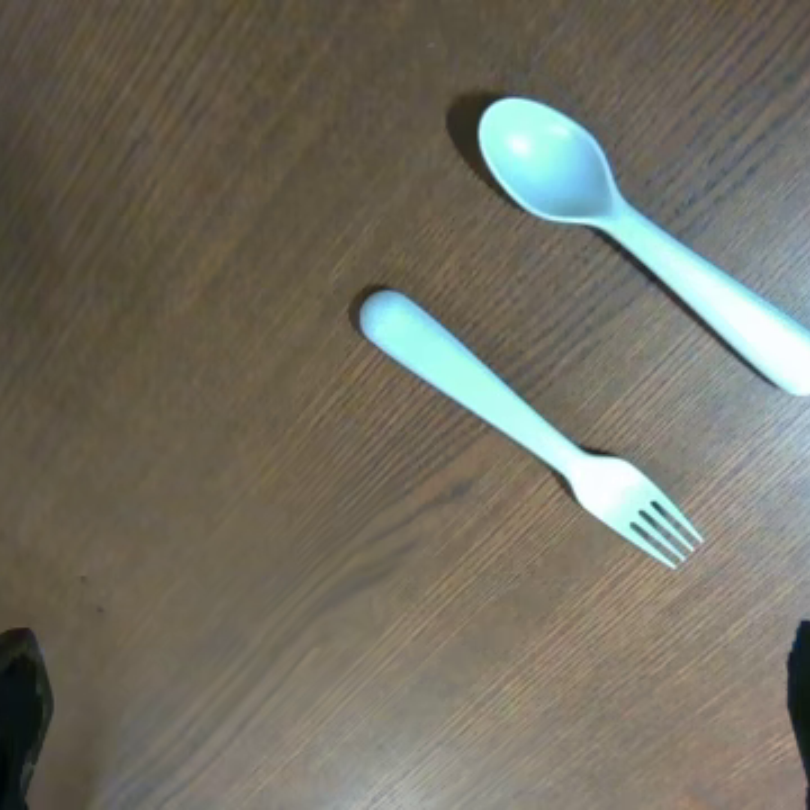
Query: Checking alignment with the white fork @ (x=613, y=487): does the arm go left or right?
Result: right
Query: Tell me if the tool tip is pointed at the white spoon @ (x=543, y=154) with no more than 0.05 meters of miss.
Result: no
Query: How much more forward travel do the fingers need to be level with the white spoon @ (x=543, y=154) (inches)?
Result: 7.8 inches
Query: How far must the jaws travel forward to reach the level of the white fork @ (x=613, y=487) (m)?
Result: 0.180 meters
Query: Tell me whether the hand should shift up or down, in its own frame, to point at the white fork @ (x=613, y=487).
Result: down
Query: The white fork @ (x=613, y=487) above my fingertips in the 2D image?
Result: yes
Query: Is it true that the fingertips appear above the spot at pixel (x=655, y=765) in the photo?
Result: yes
